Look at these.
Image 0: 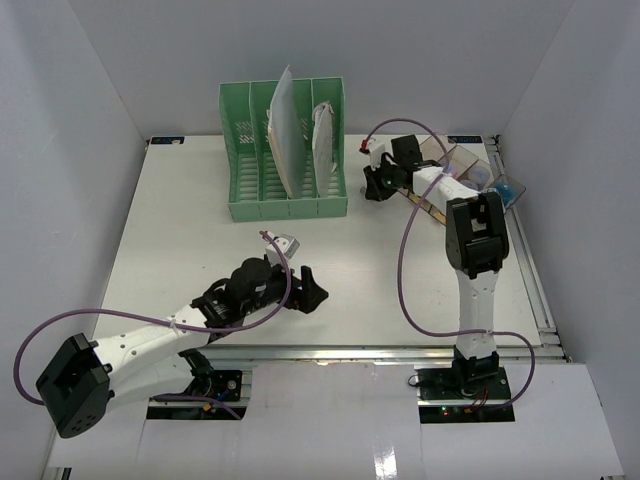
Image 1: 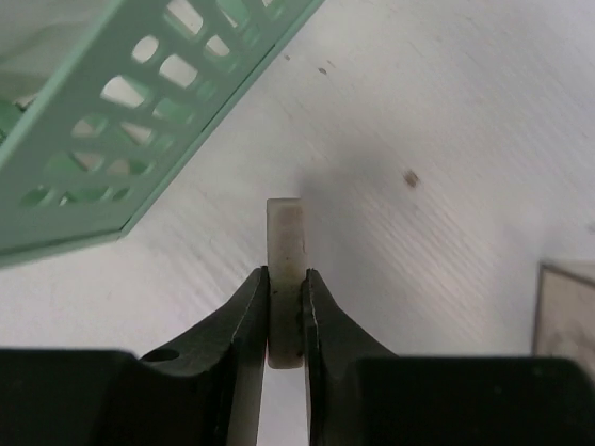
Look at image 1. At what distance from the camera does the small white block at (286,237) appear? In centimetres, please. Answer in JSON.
{"estimate_cm": 13.3}
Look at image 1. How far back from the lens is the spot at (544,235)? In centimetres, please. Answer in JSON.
{"estimate_cm": 16.2}
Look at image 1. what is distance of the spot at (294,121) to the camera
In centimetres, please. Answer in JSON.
{"estimate_cm": 16.9}
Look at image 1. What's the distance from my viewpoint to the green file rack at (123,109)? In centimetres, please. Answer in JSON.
{"estimate_cm": 10.9}
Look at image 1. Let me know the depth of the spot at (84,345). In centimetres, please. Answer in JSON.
{"estimate_cm": 18.9}
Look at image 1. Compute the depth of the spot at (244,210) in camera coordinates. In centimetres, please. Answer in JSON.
{"estimate_cm": 17.4}
